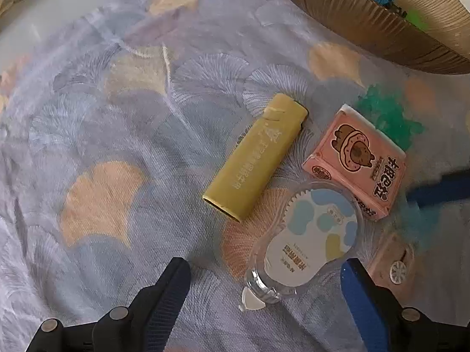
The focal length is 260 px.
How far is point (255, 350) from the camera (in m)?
0.12
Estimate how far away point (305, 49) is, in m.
0.18
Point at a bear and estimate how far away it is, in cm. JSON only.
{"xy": [356, 165], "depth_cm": 13.5}
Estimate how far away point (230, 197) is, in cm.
12.4
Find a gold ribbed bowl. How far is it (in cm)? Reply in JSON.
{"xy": [350, 3], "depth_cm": 11.7}
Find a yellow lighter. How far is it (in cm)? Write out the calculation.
Pixel: (255, 161)
Opposite edges: (238, 142), (277, 168)
Apparent span = √((277 - 238)² + (168 - 142)²) = 47 px
Actual span ≈ 2.4 cm
Depth = focal length × actual span / apparent span = 260 × 2.4 / 47 = 13.3 cm
